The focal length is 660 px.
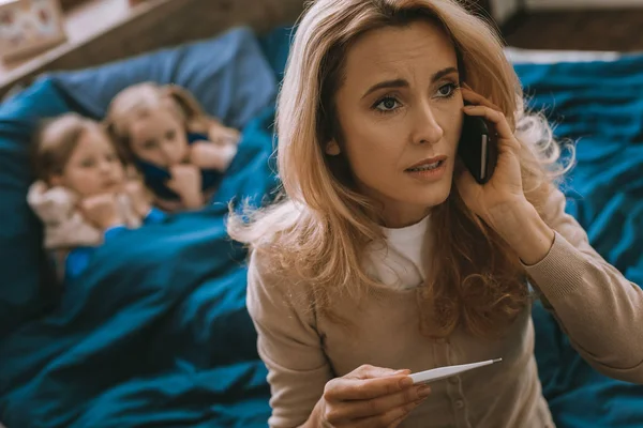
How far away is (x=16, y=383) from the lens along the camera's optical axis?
136 cm

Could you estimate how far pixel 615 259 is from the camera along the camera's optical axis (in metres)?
1.30

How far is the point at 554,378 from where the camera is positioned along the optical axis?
3.90 feet

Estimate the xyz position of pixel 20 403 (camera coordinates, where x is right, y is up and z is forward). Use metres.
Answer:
(-0.59, -0.37, 1.30)

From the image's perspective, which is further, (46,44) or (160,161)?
(46,44)

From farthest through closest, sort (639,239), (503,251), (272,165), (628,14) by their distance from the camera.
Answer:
(628,14) > (272,165) > (639,239) > (503,251)

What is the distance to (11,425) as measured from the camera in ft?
4.21

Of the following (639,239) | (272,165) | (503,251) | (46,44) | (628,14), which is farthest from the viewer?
(628,14)

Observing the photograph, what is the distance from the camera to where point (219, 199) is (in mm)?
1739

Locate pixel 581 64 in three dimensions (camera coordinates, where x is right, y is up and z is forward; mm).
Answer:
(749, 431, 1908)

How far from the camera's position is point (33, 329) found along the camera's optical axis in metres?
1.48

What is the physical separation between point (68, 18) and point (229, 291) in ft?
5.30

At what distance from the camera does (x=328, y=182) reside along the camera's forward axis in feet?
2.78

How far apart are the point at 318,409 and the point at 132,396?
0.61m

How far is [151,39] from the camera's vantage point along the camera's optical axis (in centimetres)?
233

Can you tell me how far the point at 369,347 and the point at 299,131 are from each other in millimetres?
312

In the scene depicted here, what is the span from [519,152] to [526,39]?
105 inches

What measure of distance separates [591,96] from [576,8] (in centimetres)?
202

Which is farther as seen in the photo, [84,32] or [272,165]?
[84,32]

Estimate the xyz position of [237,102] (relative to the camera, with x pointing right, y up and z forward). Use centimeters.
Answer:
(-26, 35, 207)

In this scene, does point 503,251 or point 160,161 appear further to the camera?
point 160,161

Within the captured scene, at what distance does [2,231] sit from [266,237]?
95 cm

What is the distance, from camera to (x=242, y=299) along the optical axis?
137cm
